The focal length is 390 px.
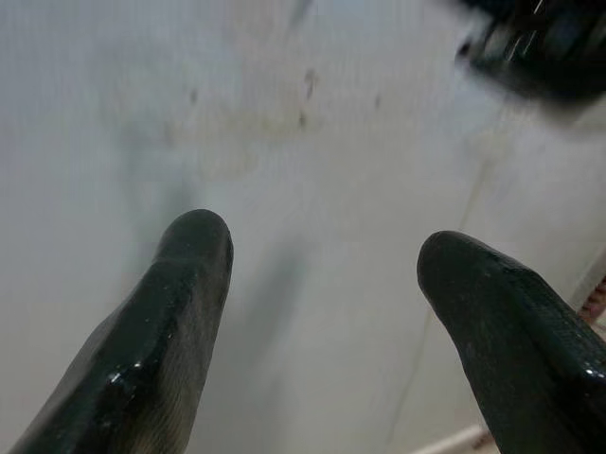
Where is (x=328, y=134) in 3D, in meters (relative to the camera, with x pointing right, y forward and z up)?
(0.015, 0.271, 0.066)

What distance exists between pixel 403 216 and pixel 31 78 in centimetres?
28.0

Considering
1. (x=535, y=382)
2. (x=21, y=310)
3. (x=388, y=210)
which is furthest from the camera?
(x=388, y=210)

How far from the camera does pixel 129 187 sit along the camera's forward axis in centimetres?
24.1

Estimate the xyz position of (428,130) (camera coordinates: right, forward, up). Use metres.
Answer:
(0.095, 0.300, 0.076)

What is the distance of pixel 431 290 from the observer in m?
0.102

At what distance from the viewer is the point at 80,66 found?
195 mm

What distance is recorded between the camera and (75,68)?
0.637 feet

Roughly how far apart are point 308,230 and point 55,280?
184 mm

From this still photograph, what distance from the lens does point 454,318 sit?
0.089 m

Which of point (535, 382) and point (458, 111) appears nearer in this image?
point (535, 382)

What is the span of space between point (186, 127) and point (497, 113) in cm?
25.0

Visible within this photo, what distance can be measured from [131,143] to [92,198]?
44mm

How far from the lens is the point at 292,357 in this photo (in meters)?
0.412

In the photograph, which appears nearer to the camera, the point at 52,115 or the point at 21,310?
the point at 52,115

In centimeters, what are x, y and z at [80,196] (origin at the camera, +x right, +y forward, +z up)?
(-13.8, 23.2, 1.9)

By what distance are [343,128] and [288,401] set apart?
34.5 centimetres

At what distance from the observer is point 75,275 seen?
0.263 m

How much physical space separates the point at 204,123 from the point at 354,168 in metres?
0.119

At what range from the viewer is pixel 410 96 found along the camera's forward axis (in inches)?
10.85

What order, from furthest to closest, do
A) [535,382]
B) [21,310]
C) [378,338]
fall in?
[378,338] > [21,310] > [535,382]

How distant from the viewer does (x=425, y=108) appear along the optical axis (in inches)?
11.29

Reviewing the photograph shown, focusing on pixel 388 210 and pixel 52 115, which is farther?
pixel 388 210
